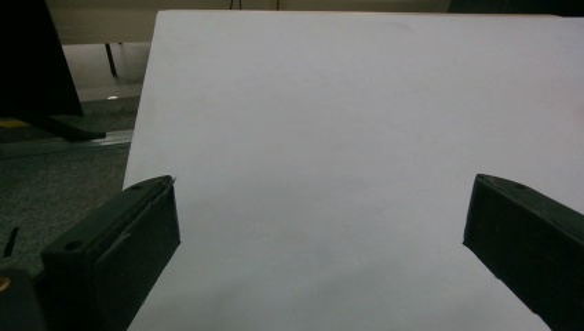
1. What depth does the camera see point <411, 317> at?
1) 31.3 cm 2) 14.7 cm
2
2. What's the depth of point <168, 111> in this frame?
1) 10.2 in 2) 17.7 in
1
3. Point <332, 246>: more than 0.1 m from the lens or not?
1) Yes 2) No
1
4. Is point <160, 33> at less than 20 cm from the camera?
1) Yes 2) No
2
